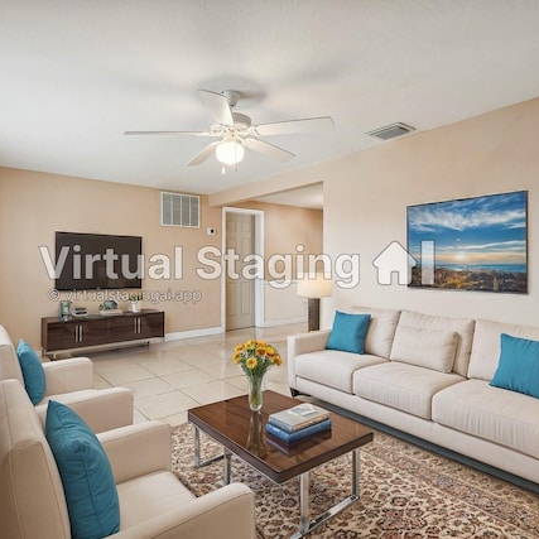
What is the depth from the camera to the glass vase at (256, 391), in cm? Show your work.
Opposite edges: (256, 375), (256, 411)
True size across the view ≈ 22.5 cm
Size in pixels = 411 - 375 = 36 px
Focal length ≈ 370 px
Depth = focal length * true size / size in pixels = 370 * 22.5 / 36 = 231.2 cm
